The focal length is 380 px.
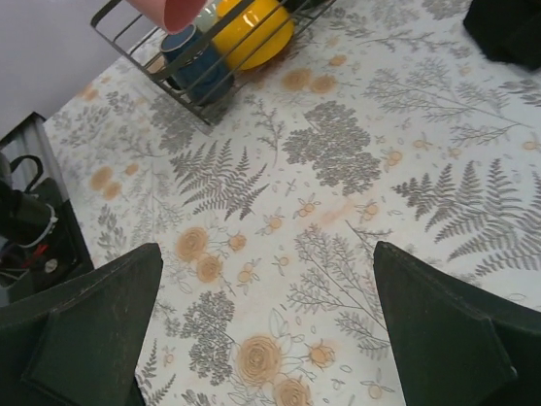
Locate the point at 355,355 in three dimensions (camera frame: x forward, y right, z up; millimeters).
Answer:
(291, 65, -116)

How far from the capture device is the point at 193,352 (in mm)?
347

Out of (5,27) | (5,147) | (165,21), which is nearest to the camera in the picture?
(165,21)

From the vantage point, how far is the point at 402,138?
369 mm

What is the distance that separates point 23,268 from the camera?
0.503 meters

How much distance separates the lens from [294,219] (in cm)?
37.3

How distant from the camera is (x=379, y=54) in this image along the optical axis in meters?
0.437

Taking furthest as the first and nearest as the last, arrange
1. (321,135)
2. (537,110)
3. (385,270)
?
(321,135) → (537,110) → (385,270)

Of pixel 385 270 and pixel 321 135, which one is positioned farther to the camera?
pixel 321 135

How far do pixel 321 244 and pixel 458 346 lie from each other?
26.7 cm

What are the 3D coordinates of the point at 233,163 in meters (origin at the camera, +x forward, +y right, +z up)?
(0.444, -0.043, 0.046)

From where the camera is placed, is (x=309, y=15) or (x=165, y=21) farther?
(x=309, y=15)

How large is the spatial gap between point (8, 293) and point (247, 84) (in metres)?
0.419

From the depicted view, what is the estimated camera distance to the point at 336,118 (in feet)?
1.362

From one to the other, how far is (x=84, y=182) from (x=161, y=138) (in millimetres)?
134

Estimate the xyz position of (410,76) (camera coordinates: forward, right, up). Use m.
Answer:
(0.403, 0.148, 0.134)

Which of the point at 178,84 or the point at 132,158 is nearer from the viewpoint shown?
the point at 178,84

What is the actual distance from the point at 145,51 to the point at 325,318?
0.577 meters

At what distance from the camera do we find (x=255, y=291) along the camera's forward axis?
0.351 metres

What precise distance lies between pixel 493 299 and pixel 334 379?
0.229 m

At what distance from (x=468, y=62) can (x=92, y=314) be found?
16.25 inches

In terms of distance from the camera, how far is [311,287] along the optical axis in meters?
0.331

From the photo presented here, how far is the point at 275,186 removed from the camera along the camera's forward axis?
40.3 cm
